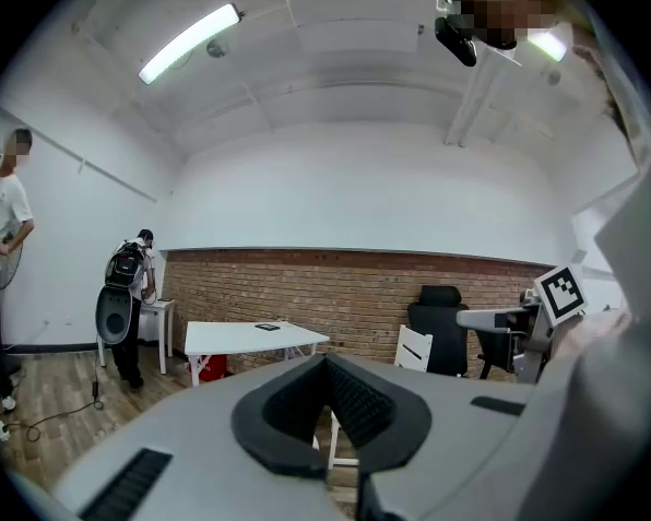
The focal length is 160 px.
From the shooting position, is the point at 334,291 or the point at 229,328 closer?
the point at 229,328

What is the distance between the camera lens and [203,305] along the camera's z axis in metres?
1.626

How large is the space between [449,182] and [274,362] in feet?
8.007

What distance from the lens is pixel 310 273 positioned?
1509 mm

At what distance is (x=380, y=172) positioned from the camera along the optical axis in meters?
1.465

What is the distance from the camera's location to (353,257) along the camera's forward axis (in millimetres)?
1482

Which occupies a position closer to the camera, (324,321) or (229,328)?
(229,328)

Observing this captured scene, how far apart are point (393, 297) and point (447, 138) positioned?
188.9 centimetres

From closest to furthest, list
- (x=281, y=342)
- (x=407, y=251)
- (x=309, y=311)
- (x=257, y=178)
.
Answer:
(x=281, y=342) → (x=407, y=251) → (x=309, y=311) → (x=257, y=178)

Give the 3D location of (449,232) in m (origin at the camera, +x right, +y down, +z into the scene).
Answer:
(1.085, -0.259, 1.251)

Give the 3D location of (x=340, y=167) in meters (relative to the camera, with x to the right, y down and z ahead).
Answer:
(0.151, -0.935, 1.542)

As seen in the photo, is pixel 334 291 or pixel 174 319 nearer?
pixel 334 291

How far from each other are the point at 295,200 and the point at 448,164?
1652 millimetres

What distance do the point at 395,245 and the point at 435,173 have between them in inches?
36.18

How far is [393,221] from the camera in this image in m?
1.347

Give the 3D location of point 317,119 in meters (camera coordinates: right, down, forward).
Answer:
(-0.092, -1.786, 1.734)

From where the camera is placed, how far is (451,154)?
4.614ft

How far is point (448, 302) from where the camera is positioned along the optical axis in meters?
1.123

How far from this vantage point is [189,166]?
207.2cm

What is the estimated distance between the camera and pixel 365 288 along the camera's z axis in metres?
1.401

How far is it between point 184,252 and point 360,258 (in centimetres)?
231.7

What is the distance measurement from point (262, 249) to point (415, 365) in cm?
160.9

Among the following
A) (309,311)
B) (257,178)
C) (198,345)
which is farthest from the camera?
(257,178)
